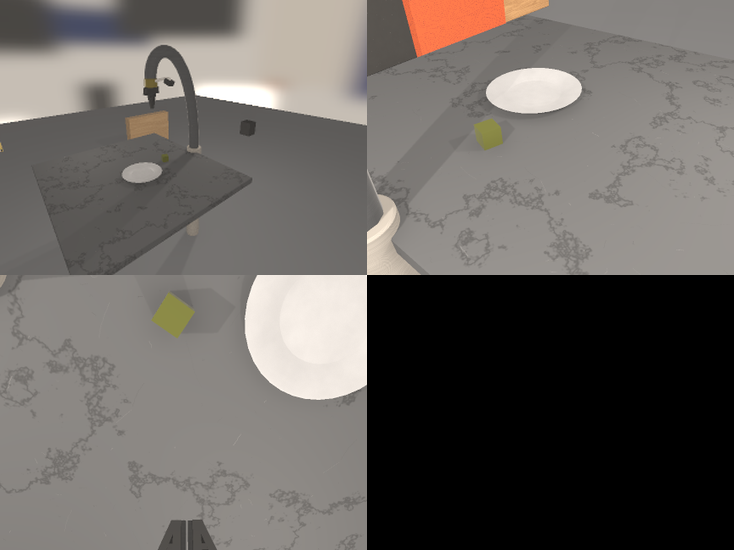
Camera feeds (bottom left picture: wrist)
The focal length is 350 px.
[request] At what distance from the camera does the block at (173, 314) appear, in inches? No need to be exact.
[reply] Roughly 15 in.
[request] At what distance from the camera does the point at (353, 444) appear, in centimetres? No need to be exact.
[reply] Roughly 47 cm.
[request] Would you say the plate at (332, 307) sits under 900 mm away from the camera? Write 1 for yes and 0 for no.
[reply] 1
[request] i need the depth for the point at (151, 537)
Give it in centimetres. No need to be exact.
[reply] Roughly 52 cm.
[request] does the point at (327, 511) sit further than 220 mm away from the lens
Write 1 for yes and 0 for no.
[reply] 1
